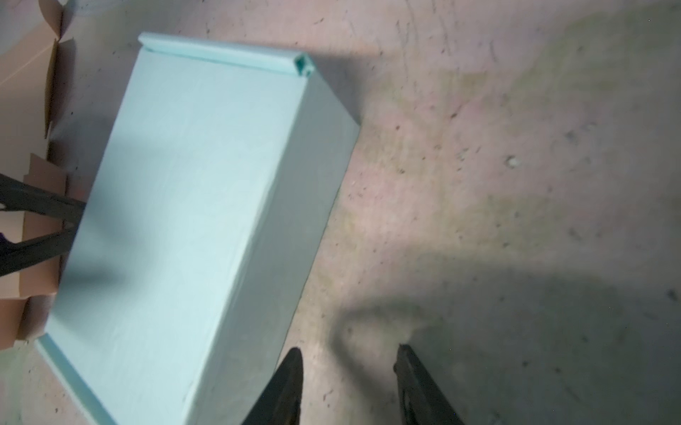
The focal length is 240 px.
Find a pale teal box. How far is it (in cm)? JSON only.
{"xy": [235, 131], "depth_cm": 9.2}
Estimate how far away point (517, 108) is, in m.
0.094
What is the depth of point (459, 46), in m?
0.104
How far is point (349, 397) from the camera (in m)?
0.104
